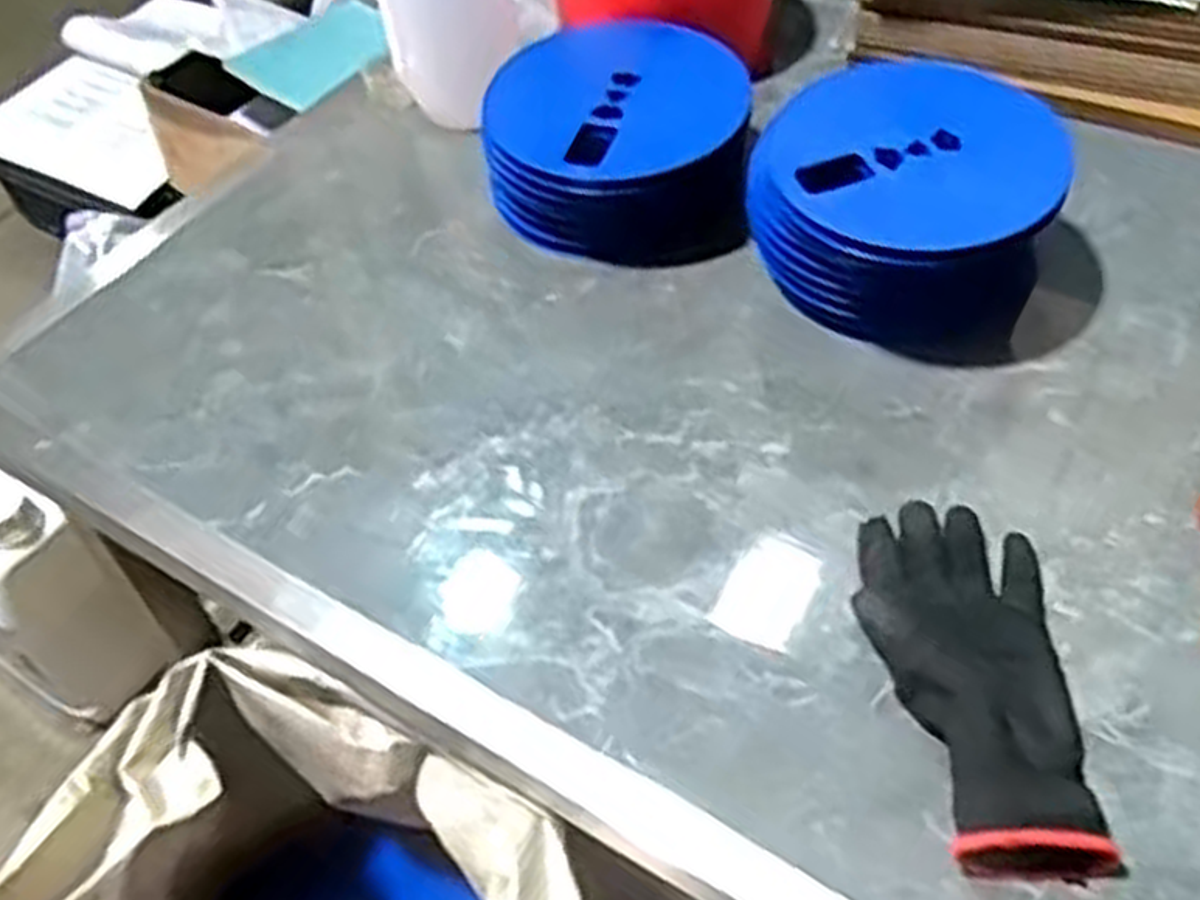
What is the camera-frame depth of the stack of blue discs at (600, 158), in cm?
84.0
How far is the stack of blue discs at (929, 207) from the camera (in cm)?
76.8
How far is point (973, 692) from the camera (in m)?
0.57
